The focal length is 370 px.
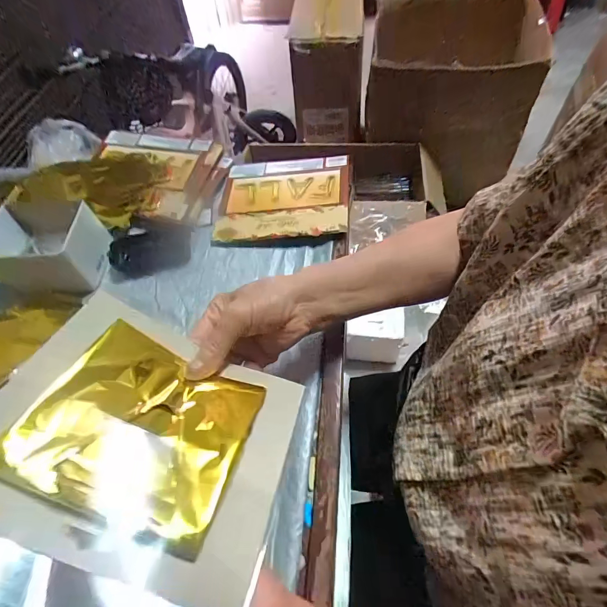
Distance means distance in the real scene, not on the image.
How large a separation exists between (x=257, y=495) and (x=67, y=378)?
149 millimetres

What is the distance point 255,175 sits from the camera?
57.7 centimetres

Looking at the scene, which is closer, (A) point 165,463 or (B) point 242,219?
(A) point 165,463

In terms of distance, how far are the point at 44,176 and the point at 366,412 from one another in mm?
652

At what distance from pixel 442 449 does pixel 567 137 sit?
0.245 metres

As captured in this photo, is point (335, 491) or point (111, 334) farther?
point (335, 491)

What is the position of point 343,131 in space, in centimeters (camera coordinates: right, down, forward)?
(18.1, -77.0, 164.4)

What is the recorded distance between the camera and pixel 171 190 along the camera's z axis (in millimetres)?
556

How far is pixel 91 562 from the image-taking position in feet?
0.660

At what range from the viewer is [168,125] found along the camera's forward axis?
47.93 inches

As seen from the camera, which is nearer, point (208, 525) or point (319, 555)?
point (208, 525)

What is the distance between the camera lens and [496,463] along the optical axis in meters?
0.229

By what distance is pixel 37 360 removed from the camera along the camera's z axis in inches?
10.24

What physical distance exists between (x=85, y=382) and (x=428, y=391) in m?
0.275

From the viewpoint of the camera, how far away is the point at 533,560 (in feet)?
0.637

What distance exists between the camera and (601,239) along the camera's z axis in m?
0.219

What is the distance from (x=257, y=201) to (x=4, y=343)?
15.00 inches

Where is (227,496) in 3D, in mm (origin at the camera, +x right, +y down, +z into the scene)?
(-49, 126, 240)

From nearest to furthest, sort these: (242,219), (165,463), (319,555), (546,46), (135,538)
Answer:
1. (135,538)
2. (165,463)
3. (319,555)
4. (242,219)
5. (546,46)

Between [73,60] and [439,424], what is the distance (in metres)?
1.103

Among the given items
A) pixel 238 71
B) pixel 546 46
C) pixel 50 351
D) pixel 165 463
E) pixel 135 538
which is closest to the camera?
pixel 135 538

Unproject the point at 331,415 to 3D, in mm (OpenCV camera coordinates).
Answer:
(28, 112, 366)

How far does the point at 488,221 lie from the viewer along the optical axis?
33.5 cm
